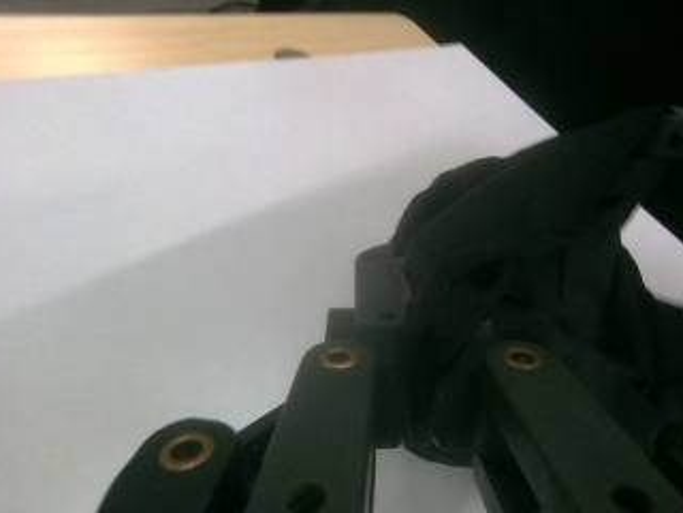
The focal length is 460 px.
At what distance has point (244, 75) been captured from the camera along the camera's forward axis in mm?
390

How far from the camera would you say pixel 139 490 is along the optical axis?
0.052 m

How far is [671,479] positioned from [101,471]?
0.683 feet

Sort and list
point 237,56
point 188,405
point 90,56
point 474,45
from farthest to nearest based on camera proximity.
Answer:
point 474,45 → point 237,56 → point 90,56 → point 188,405

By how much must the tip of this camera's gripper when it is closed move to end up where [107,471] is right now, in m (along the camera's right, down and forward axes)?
(-0.112, 0.082, 0.083)

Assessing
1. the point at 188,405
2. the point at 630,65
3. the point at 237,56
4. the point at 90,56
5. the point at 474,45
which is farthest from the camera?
the point at 474,45

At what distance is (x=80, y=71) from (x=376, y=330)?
368 millimetres

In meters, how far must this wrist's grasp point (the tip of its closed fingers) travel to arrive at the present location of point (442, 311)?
0.023

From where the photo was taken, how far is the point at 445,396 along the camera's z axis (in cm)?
8.1

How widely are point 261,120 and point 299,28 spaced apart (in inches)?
8.01

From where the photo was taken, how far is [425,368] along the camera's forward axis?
0.283 feet

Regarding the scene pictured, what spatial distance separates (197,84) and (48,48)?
0.370ft

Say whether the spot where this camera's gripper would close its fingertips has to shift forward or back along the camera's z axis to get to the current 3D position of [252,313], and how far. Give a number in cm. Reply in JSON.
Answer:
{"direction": "forward", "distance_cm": 15.0}

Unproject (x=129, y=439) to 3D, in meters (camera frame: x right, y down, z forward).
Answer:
(-0.093, 0.080, 0.206)

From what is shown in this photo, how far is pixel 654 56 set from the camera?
567mm

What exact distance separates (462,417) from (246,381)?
177 millimetres

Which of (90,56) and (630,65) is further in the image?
(630,65)

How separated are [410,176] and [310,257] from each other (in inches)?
5.37

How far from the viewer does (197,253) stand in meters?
0.273

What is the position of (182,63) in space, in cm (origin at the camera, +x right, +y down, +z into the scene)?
(-13.6, -16.6, 40.2)

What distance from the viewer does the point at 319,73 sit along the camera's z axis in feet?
1.419

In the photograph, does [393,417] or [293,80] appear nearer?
[393,417]

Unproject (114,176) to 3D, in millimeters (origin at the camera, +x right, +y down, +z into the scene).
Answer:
(-137, -48, 285)

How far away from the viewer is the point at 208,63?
0.414m

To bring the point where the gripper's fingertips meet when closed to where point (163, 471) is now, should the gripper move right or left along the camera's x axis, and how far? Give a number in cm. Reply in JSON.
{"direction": "left", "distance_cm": 3.5}

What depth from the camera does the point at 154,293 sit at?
24.9 centimetres

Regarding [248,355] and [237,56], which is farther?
[237,56]
